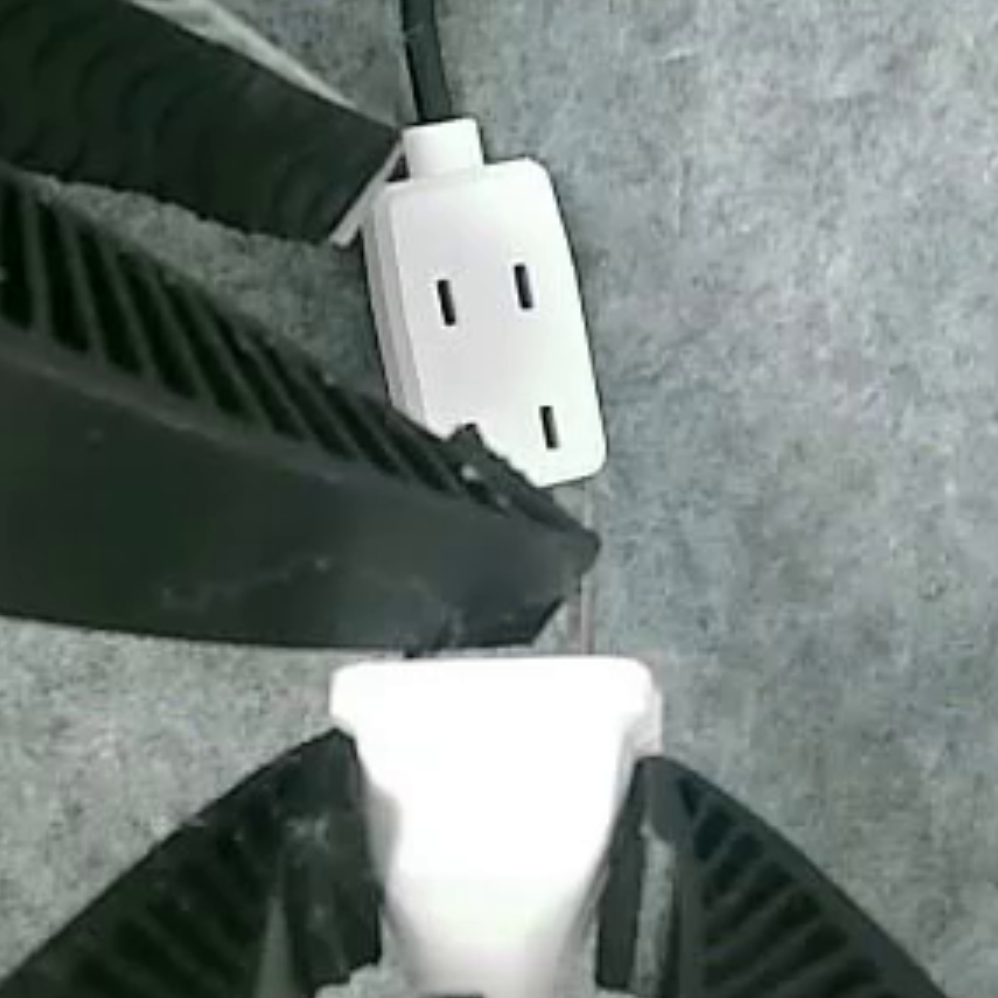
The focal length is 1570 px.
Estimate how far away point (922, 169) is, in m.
0.266
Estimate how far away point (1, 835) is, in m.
0.257
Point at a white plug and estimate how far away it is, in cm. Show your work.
Pixel: (470, 267)
Opposite edges: (376, 328), (579, 287)
Span in pixels = √((579 − 376)² + (328 − 287)²) = 207 px
Actual span ≈ 3.2 cm
Distance from the camera = focal length × actual span ÷ span in pixels = 1570 × 3.2 ÷ 207 = 24.3 cm
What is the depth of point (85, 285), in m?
0.095
